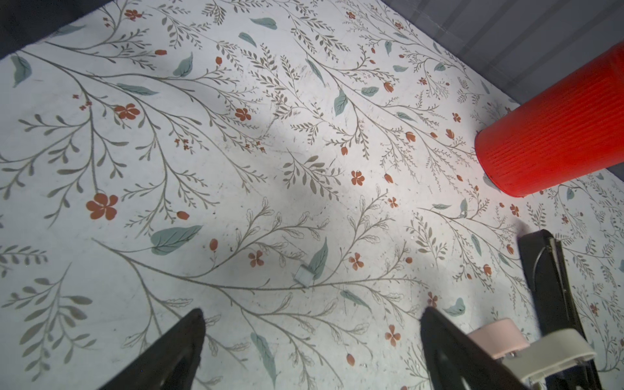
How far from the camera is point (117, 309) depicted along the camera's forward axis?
0.443 ft

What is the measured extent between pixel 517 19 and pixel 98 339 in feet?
2.060

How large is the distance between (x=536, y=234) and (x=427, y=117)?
0.183m

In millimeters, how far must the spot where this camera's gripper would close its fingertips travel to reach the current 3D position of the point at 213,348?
92

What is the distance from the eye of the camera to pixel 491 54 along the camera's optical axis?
0.408 meters

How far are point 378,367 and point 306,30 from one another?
13.85 inches

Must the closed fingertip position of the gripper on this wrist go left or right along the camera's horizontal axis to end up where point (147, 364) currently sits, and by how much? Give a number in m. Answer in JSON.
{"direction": "left", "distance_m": 0.048}

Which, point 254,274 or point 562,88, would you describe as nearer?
point 254,274

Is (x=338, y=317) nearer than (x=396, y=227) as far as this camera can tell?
Yes

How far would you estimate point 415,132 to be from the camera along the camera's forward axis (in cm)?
28.4

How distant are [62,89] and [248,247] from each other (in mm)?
183

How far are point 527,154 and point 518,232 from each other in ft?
0.306

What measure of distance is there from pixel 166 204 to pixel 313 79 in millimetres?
199

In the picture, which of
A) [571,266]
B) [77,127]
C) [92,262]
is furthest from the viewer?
[571,266]

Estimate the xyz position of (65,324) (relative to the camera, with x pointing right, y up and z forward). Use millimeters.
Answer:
(-142, -69, 126)

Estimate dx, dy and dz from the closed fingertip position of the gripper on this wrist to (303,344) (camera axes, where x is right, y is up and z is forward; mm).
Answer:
(-6, -51, 67)

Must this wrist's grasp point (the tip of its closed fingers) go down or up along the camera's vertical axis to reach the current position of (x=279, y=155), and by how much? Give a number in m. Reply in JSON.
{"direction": "up", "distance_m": 0.086}

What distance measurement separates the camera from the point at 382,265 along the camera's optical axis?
0.203 metres

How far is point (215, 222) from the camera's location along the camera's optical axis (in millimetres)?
171

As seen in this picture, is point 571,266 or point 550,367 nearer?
point 550,367

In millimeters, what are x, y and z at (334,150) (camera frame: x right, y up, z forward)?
(23, 44, 232)

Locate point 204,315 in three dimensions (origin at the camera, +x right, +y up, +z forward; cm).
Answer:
(-7.3, -7.6, 14.8)

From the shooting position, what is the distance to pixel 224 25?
0.244 meters

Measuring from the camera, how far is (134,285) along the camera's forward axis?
14.2 cm

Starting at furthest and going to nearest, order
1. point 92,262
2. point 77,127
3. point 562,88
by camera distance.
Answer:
point 562,88, point 77,127, point 92,262

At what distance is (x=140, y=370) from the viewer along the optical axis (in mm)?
63

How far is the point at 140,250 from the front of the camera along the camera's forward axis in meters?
0.149
